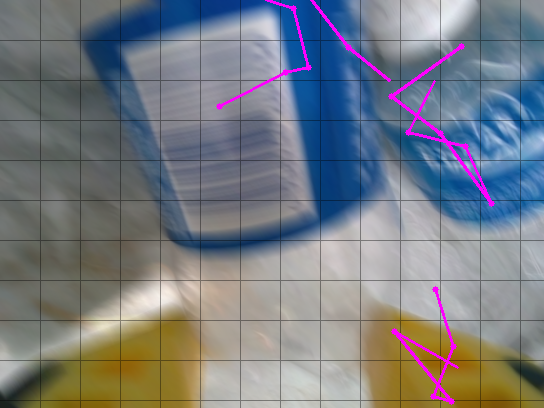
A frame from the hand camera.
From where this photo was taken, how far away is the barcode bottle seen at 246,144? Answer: 5.9 cm
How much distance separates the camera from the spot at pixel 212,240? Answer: 6.8 cm
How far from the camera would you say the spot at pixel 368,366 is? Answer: 8.5 cm
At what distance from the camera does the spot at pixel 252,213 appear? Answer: 6.4 cm
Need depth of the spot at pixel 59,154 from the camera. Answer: 8.5 cm
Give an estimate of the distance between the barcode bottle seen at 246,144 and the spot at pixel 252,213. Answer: 1.3 cm
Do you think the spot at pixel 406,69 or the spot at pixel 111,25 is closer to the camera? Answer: the spot at pixel 111,25
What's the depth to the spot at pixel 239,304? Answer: 7.5 cm
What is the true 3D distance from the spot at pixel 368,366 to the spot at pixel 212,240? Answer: 5.3 cm
